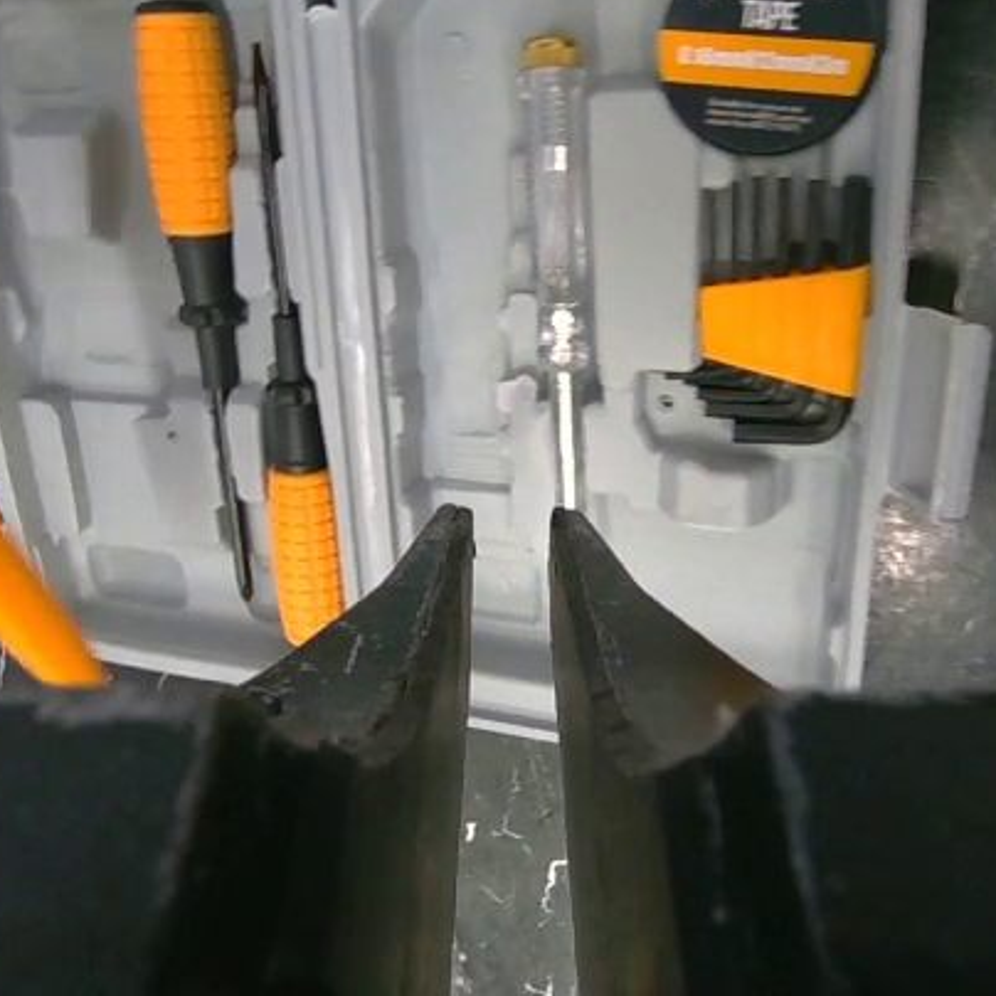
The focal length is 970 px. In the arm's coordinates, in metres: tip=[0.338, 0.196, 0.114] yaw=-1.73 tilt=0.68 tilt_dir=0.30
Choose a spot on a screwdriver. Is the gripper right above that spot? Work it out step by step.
Screwdriver: pixel (183, 82)
Going straight down, the gripper lands at: (641, 403)
Error right in the picture ~ -0.111 m
Error up in the picture ~ 0.074 m
Picture right, in the arm's axes = (cos(yaw), sin(yaw)) = (cos(-1.73), sin(-1.73)) = (-0.159, -0.987)
Picture up, in the arm's axes = (-sin(yaw), cos(yaw)) = (0.987, -0.159)
Move = error right * picture right + error up * picture up = -0.111 * (-0.159, -0.987) + 0.074 * (0.987, -0.159) = (0.091, 0.098) m
Target = tip + move = (0.338, 0.196) + (0.091, 0.098) = (0.429, 0.294) m
Distance to move = sqrt(0.091**2 + 0.098**2) = 0.134 m
Lined up (within 0.02 m)? 0.134 >= 0.02, so no
